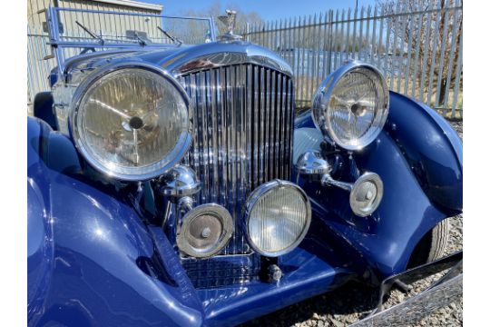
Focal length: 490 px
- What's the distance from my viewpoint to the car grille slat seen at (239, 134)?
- 160.6 centimetres
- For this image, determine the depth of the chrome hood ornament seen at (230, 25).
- 171.9 centimetres
